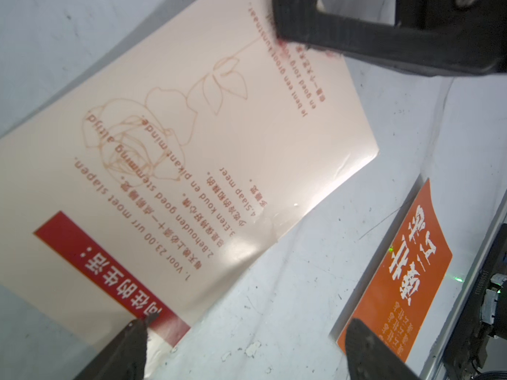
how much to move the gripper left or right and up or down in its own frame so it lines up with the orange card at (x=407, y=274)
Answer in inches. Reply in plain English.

Shift 5.4 inches right and 2.3 inches down.

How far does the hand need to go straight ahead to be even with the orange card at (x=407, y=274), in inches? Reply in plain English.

3.4 inches in the pointing direction.

